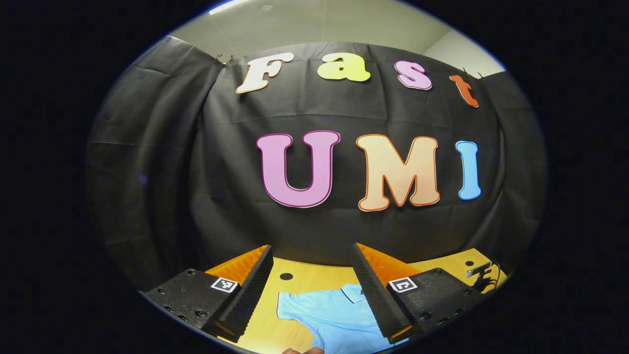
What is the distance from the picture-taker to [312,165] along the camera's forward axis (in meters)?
0.533

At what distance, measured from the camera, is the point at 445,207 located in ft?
1.445

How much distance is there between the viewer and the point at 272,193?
1.857 ft

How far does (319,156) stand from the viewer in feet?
1.718

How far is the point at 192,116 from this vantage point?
530 mm

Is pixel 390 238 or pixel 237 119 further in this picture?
pixel 237 119

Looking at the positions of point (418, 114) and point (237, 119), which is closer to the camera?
point (418, 114)

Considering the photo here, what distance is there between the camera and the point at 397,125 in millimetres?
498

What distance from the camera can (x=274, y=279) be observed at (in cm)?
46.4

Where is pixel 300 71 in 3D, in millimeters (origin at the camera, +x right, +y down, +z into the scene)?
(-64, -562, 555)

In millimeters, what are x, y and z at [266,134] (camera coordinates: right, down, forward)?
(-185, -195, 560)

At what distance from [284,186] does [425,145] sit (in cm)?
55.7

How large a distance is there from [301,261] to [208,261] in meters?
0.542

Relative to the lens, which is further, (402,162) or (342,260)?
(342,260)

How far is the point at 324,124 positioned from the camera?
1.742 feet

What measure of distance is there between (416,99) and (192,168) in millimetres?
1075

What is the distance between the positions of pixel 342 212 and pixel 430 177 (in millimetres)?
358

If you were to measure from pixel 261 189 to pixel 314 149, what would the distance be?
0.264m

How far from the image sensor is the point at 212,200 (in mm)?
597

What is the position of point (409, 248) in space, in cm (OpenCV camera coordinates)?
(37.3, 30.8, 47.6)

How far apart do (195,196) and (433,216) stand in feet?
3.349
